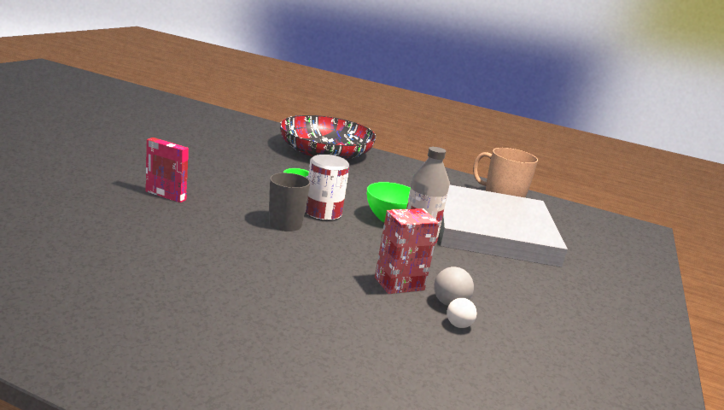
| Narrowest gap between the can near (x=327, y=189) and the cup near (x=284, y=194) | 22 mm |
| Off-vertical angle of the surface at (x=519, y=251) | 0° |
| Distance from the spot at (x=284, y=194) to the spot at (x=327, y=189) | 98 mm |
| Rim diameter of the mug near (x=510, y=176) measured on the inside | 96 mm |
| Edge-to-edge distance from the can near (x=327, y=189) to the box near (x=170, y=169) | 221 mm |
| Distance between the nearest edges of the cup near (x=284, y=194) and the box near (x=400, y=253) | 188 mm |
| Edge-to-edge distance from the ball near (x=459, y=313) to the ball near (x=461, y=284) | 7 mm |
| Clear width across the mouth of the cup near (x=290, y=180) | 68 mm |
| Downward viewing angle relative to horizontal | 23° |
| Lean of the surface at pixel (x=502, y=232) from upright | 89° |
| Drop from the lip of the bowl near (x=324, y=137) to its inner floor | 56 mm |
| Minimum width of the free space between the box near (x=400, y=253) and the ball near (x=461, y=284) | 17 mm |
